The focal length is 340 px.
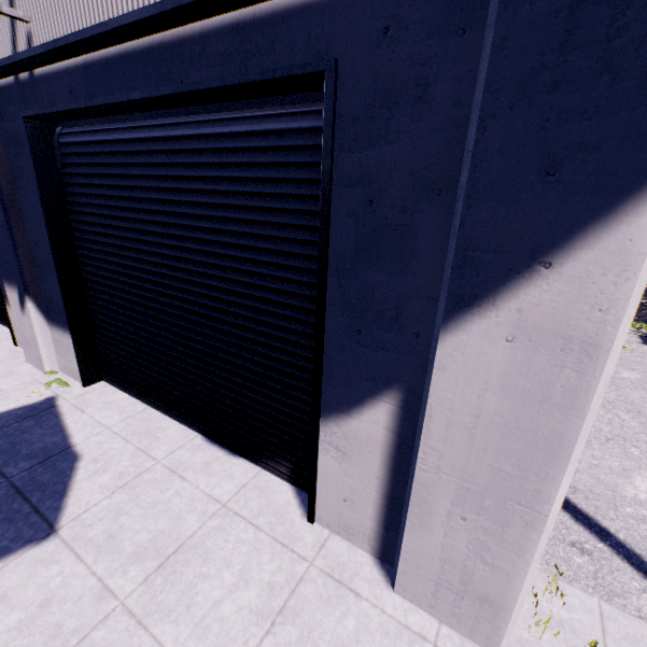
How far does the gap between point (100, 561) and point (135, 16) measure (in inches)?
201

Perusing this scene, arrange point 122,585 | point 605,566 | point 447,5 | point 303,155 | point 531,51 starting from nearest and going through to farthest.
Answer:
1. point 531,51
2. point 447,5
3. point 303,155
4. point 122,585
5. point 605,566

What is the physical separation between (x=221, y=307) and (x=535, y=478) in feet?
11.4

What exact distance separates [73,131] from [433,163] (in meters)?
5.28

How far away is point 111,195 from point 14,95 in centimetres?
201

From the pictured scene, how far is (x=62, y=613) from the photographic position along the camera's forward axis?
9.95ft

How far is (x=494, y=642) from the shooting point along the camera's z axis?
9.52 ft

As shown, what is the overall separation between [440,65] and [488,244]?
3.76 feet

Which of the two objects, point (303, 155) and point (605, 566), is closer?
point (303, 155)

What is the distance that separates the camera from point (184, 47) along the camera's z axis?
9.96 ft

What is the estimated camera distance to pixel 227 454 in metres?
4.92

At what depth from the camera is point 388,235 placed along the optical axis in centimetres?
258

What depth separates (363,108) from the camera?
2410mm

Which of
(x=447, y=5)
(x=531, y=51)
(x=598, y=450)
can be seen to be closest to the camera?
(x=531, y=51)

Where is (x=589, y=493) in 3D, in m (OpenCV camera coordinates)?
(3.63, 2.32, 4.80)

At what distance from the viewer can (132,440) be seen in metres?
5.08

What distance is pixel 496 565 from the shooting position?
2.68m

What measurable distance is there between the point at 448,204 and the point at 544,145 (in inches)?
24.0

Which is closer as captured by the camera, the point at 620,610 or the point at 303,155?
the point at 303,155

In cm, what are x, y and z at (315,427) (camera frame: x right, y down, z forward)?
(-8, 105, 349)

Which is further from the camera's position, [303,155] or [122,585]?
[122,585]

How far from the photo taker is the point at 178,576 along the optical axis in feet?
11.1

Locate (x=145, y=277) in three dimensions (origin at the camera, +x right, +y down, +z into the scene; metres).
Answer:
(-2.53, -0.66, 4.85)
